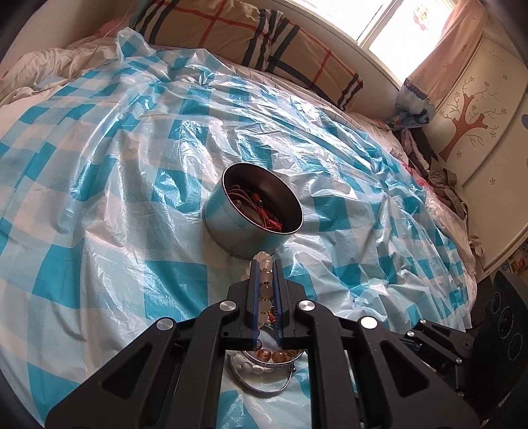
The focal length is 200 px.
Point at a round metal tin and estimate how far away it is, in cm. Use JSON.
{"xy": [244, 238], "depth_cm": 18.4}
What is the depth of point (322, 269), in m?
0.231
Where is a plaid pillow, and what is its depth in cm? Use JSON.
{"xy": [264, 43], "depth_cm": 66.5}
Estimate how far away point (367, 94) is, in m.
1.005
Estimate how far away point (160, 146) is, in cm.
22.6
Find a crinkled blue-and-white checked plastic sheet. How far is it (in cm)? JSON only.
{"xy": [98, 197], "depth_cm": 14.6}
